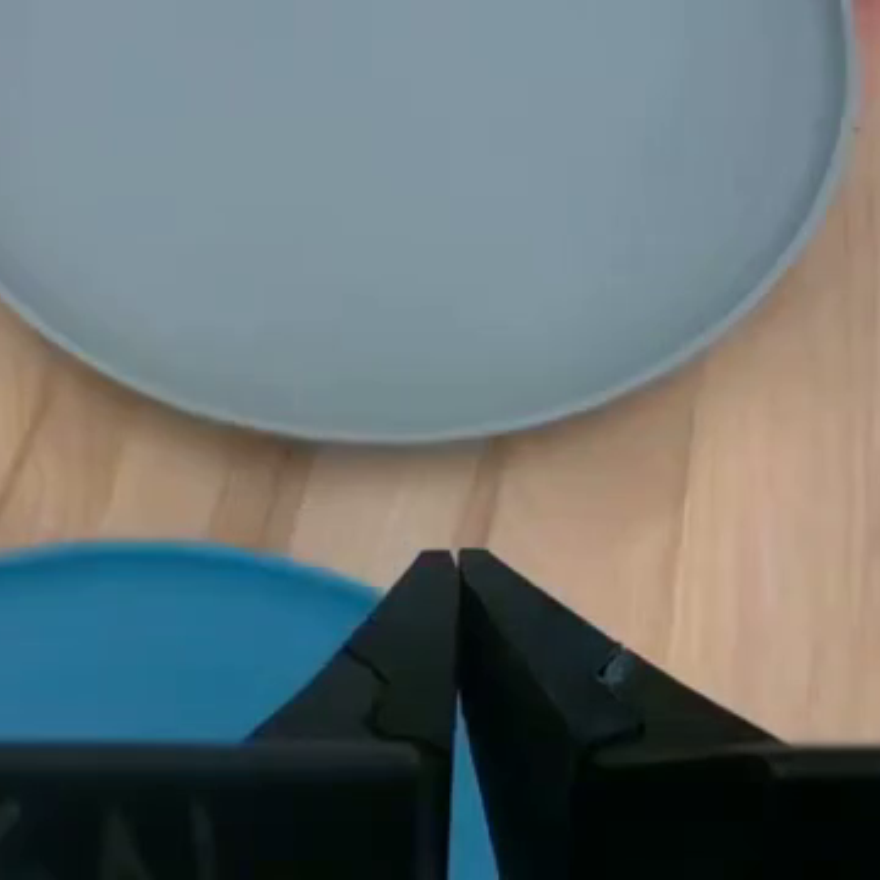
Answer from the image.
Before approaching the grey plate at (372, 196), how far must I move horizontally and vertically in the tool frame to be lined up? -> left by 0.4 inches, up by 1.7 inches
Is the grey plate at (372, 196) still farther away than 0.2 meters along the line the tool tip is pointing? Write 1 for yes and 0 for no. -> 0
